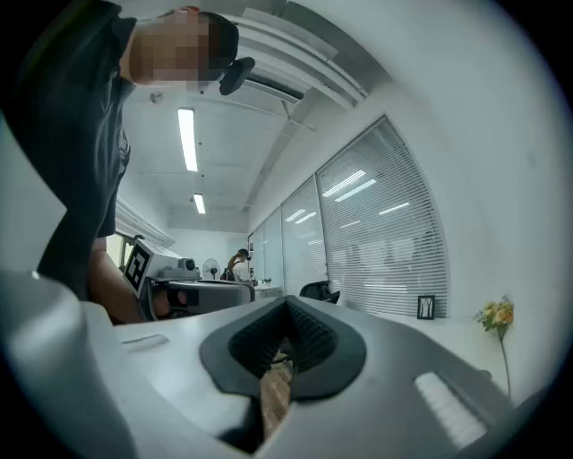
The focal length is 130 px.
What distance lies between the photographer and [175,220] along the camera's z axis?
473.9 centimetres

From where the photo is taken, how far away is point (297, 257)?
2.140 m

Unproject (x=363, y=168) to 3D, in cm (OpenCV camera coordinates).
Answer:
(74.8, -58.2, 114.2)

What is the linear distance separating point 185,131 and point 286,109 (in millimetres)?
1497

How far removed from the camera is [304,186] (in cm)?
204.6

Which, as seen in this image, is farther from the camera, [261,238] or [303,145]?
[261,238]

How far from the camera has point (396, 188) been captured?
875 millimetres

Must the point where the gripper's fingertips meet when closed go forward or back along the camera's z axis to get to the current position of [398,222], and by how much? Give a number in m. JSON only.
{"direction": "forward", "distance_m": 0.752}

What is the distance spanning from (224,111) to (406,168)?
8.936 ft

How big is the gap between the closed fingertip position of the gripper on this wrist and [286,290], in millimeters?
2584

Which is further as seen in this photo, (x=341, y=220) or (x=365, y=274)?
(x=341, y=220)

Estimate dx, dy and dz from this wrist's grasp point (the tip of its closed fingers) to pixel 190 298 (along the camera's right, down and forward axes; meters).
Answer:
(-0.092, 0.018, 0.008)

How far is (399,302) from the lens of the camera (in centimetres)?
77.2

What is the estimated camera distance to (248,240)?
213.66 inches

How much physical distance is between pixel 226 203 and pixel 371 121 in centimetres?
508.2

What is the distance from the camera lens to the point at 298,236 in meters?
2.158

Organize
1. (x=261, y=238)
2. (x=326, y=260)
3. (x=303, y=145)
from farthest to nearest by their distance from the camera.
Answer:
(x=261, y=238), (x=303, y=145), (x=326, y=260)

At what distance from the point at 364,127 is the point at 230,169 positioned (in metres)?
3.219

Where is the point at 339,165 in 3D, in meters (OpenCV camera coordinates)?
(0.617, -0.738, 1.424)

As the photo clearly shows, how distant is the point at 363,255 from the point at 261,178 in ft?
11.434

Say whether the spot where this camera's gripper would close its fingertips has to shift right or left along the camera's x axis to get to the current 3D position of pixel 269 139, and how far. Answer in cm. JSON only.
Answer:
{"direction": "left", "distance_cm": 32.0}

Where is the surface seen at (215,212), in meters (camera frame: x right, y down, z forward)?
(-2.947, -0.687, 5.261)

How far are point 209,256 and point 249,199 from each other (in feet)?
9.099

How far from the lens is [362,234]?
115.4 cm

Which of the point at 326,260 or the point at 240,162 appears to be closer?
the point at 326,260

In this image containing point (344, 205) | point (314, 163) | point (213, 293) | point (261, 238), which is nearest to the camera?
point (213, 293)

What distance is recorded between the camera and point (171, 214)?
15.426ft
